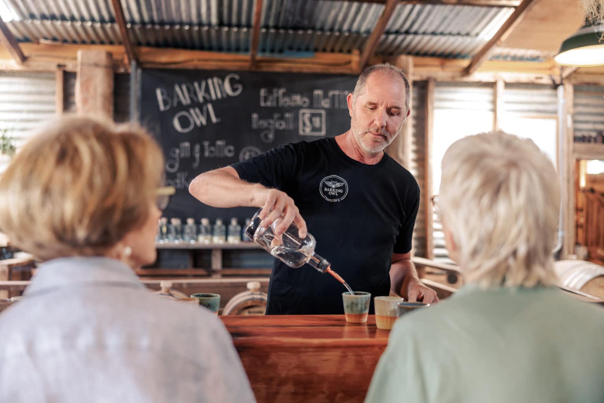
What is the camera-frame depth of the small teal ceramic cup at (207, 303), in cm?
170.9
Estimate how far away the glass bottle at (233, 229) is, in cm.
571.1
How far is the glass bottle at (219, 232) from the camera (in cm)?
569.1
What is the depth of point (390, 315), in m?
1.604
